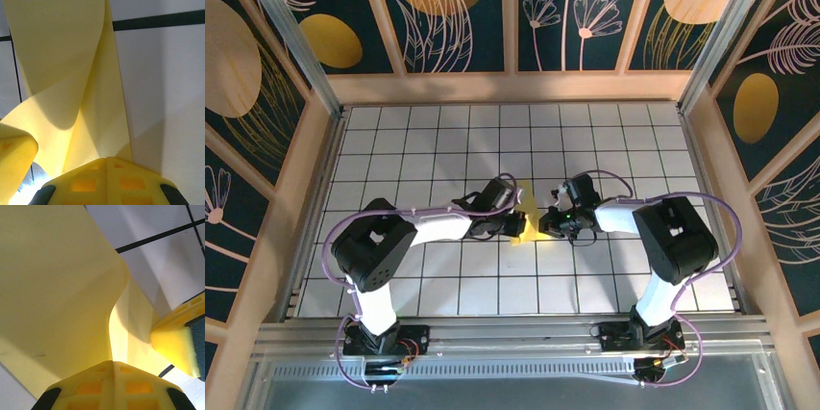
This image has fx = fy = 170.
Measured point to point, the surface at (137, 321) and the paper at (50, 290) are 6.5cm apart.
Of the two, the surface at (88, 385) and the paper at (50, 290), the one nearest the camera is the surface at (88, 385).
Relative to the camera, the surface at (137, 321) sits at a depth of 12.5cm.
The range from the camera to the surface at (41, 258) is 10.4cm.
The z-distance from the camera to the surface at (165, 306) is 13.6cm.
